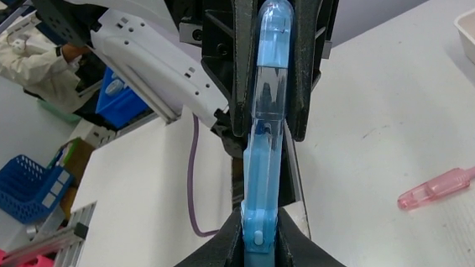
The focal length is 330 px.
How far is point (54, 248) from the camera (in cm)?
74.1
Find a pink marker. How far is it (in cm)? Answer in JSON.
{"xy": [456, 180], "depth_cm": 39.3}
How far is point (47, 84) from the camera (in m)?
1.429
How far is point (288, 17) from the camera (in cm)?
10.6
